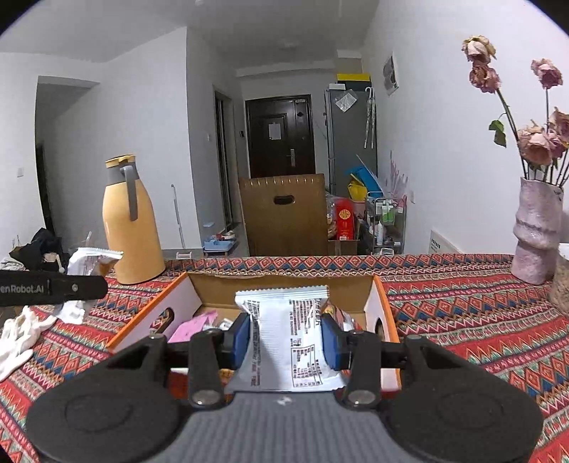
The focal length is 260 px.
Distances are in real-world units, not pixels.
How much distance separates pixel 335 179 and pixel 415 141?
54.98 inches

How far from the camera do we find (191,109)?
244.5 centimetres

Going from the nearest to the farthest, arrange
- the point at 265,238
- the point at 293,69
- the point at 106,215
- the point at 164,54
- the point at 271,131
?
the point at 106,215, the point at 265,238, the point at 164,54, the point at 293,69, the point at 271,131

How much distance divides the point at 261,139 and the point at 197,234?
2542 millimetres

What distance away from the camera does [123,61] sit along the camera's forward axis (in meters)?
2.099

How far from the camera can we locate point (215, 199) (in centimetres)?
330.4

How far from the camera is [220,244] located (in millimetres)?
2876

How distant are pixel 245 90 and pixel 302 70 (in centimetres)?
109.4

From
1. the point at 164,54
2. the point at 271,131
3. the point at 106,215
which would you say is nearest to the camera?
the point at 106,215

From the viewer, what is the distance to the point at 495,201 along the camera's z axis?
2.418 ft

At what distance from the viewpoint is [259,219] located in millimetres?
1159

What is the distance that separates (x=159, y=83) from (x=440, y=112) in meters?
2.749

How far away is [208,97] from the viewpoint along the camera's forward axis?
2.824 m

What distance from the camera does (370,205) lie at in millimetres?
2017

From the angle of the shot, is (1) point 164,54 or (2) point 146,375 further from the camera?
(1) point 164,54

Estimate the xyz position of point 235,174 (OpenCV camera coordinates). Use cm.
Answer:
(-79.7, -132.0, 407.2)

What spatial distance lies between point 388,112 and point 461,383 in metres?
2.587

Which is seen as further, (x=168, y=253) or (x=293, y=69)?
(x=293, y=69)

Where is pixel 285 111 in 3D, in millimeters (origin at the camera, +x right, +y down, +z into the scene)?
(-3, -2593, 4236)

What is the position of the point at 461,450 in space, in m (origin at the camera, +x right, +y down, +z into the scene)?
(0.034, 0.037, 0.032)

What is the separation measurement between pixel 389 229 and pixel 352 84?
1.857 m

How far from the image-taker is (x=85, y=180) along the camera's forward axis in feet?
8.934

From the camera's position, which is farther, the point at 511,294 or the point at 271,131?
the point at 271,131
